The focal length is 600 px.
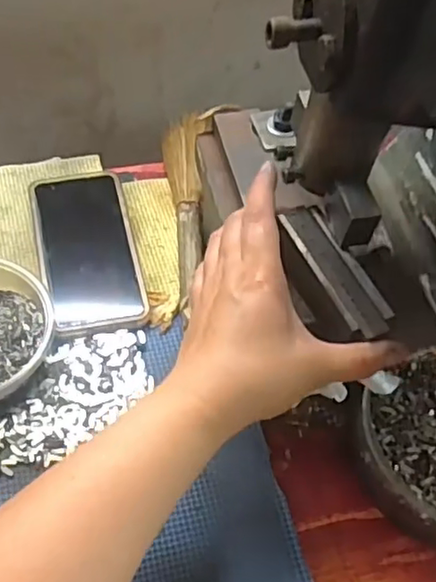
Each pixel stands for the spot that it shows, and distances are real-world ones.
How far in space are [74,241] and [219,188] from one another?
123mm

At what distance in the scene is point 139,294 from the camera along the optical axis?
0.460 m

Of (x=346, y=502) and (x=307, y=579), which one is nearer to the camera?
(x=307, y=579)

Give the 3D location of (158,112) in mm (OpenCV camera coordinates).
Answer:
(-68, -197, 699)

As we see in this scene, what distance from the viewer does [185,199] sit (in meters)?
0.521

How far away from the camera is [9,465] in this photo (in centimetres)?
37.5

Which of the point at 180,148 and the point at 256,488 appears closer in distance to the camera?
the point at 256,488

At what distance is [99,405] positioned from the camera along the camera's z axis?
0.401 metres

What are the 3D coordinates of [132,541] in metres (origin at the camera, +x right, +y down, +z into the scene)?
(-0.041, 0.120, 0.276)

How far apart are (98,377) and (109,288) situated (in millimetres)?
79

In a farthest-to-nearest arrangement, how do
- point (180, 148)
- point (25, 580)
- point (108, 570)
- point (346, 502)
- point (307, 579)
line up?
point (180, 148)
point (346, 502)
point (307, 579)
point (108, 570)
point (25, 580)

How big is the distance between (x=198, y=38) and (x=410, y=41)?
0.410 m

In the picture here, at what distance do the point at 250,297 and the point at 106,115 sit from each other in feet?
1.466

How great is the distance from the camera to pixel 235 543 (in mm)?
367

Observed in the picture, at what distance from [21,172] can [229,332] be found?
31.0cm

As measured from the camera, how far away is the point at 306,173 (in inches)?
15.16

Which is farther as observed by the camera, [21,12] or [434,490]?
[21,12]

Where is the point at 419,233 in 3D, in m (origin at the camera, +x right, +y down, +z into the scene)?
(0.137, -0.038, 0.439)

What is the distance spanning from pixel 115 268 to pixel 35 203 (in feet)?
0.315

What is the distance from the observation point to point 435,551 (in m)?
0.383

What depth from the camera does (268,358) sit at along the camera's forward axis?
31.6 centimetres

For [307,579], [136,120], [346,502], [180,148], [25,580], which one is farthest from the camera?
[136,120]

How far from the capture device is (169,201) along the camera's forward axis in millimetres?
536
